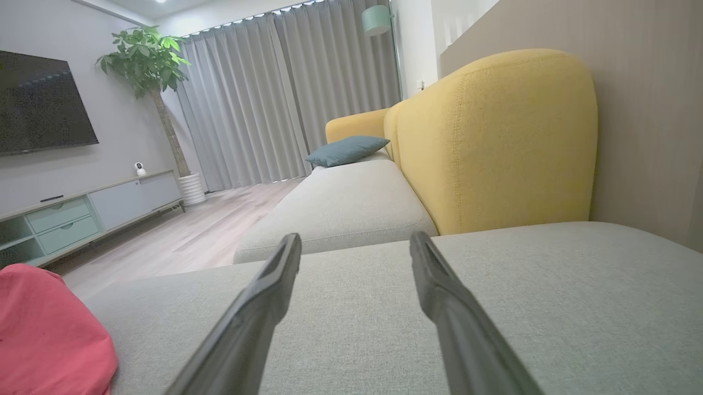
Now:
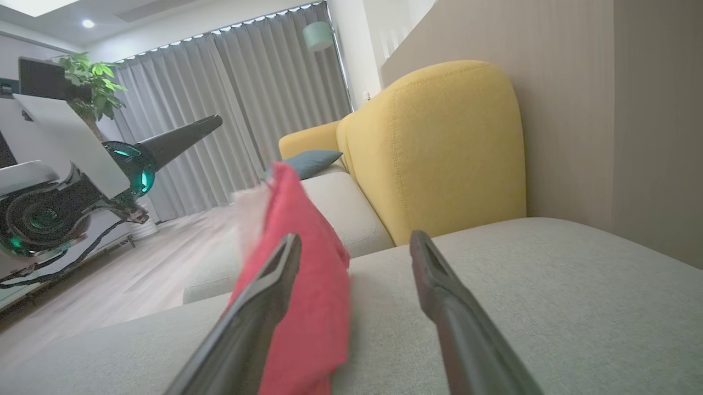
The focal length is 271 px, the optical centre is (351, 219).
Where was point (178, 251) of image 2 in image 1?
[223, 220]
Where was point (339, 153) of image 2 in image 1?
[386, 141]
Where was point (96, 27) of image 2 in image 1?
[167, 2]
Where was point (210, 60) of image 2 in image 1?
[268, 40]
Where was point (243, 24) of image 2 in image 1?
[303, 5]
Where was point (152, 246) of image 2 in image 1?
[200, 213]
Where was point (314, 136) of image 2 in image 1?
[361, 122]
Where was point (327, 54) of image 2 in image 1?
[383, 39]
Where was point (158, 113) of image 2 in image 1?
[216, 89]
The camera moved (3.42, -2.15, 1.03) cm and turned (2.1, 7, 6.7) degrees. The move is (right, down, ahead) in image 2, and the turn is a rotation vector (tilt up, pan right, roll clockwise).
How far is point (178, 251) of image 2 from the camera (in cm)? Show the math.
Same point in image 1: (223, 220)
Lens distortion: small
With the camera's turn undone = (223, 220) rotated by (-2.1, -7, -6.7) degrees = (181, 248)
Shift in x = 181 - 178 = 3 px, too small to triangulate
Depth by eye ~ 220.5 cm
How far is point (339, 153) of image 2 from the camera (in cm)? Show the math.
Same point in image 1: (386, 141)
Lens distortion: small
With the camera's turn undone = (386, 141) rotated by (-2.1, -7, -6.7) degrees = (344, 151)
Shift in x = 344 - 339 = 5 px, too small to triangulate
Depth by eye ~ 184.2 cm
